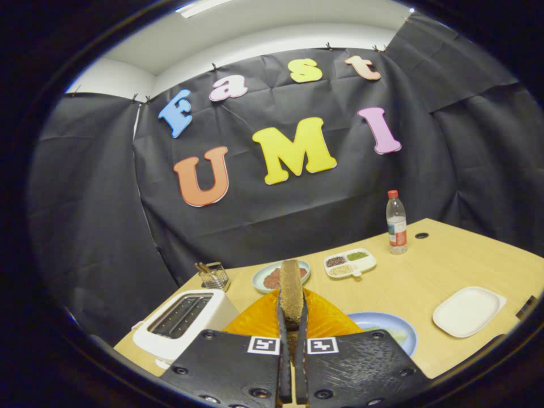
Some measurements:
Question: Could you work out the distance between point <404, 217> and the table at <413, 277>? Roughly is fine. Answer in a sentence.
Answer: Measured point to point, point <404, 217> and the table at <413, 277> are 227 mm apart.

Question: is point <386, 132> further away than 2000 mm from cam
Write 1 for yes and 0 for no.
Answer: 0

Question: how far away is the table at <413, 277> from the camera in this shot
Roughly is fine. Answer in a sentence.
Answer: The distance from the camera to the table at <413, 277> is 312 mm.

Question: Now find how far point <381, 97> is from point <260, 283>. Roughly is fine. Answer in a sentence.
Answer: Point <381, 97> lies at a distance from point <260, 283> of about 1184 mm.

